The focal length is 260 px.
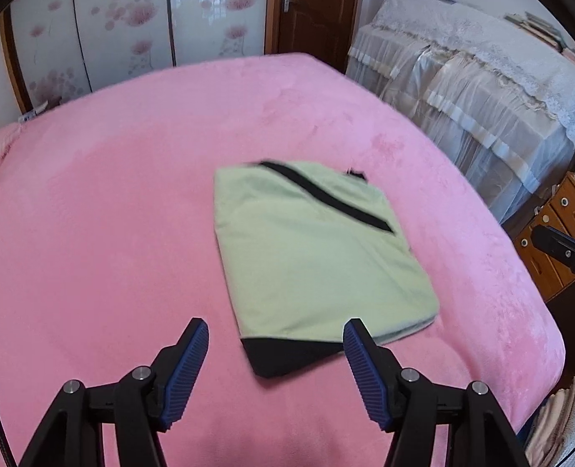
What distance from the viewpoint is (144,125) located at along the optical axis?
0.61 m

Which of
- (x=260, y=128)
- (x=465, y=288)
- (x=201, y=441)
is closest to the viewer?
(x=201, y=441)

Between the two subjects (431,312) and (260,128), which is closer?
(431,312)

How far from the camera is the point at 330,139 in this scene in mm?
578

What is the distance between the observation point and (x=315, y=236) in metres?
0.36

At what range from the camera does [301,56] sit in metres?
1.17

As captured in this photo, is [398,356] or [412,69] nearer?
[398,356]

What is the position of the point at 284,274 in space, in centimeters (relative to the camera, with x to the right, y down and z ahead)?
(-0.3, 5.2, 32.1)

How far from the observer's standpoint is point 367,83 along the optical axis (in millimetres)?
1468

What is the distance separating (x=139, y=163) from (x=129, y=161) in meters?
0.04

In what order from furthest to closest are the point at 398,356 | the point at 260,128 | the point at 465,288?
the point at 260,128
the point at 465,288
the point at 398,356

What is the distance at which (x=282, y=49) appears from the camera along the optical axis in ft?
6.96

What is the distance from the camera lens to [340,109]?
0.70m

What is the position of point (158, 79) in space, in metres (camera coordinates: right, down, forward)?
(-0.566, -0.719, 0.906)

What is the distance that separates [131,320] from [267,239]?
0.21m

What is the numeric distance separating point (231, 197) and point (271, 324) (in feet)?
0.66

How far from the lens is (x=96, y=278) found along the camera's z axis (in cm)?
30.4

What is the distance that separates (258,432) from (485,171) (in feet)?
4.08

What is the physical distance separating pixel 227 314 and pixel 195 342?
22.0 cm

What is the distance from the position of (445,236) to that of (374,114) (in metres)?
0.47

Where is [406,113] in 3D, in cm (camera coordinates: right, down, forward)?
(64.7, -66.4, 117.8)

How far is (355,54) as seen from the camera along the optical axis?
1.46m
